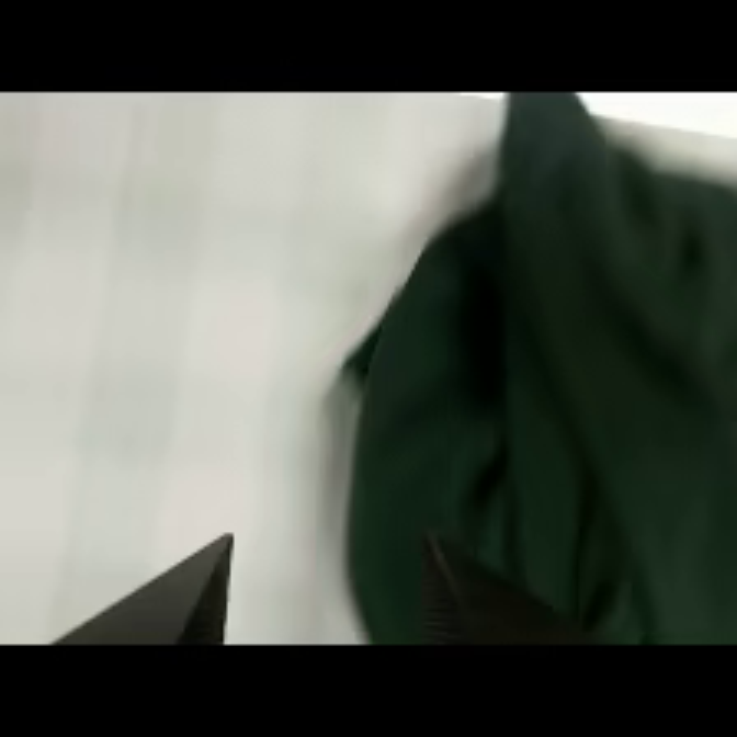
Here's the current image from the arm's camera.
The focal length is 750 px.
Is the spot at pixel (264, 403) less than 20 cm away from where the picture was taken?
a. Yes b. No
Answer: b
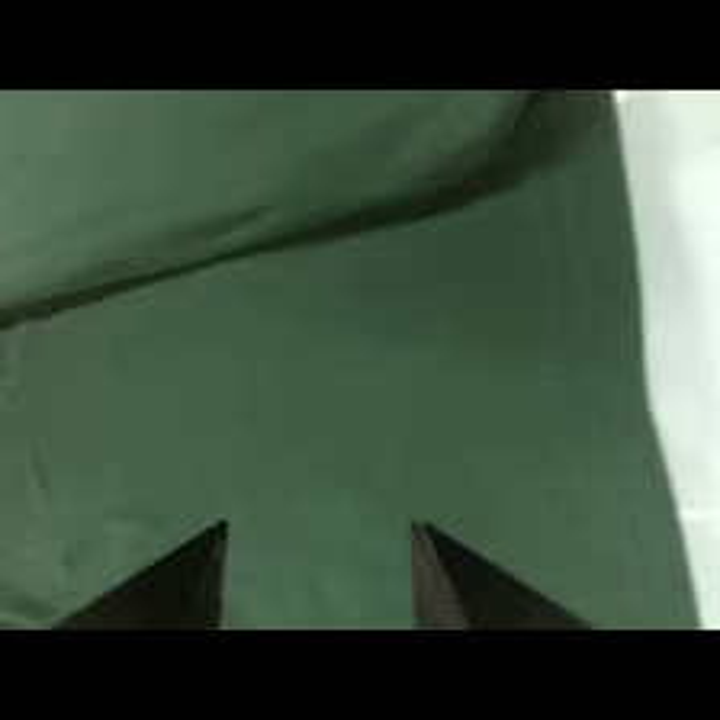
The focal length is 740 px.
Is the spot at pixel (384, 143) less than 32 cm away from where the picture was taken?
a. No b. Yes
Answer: b
